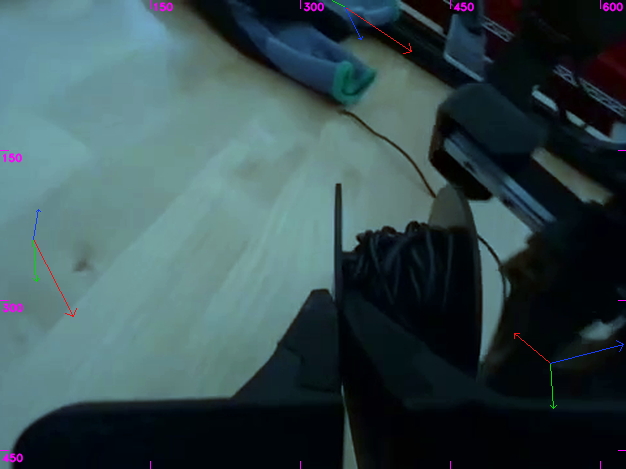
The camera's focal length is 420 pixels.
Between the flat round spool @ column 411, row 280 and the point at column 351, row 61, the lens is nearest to the flat round spool @ column 411, row 280.
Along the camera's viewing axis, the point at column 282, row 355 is 7.1 cm out.
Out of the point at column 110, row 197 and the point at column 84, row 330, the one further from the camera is the point at column 110, row 197.
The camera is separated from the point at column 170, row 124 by 24.7 cm.
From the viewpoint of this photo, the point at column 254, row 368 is 17.9 cm away.
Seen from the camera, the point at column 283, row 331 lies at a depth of 19.6 cm.
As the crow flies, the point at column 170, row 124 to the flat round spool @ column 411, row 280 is 18.5 cm.
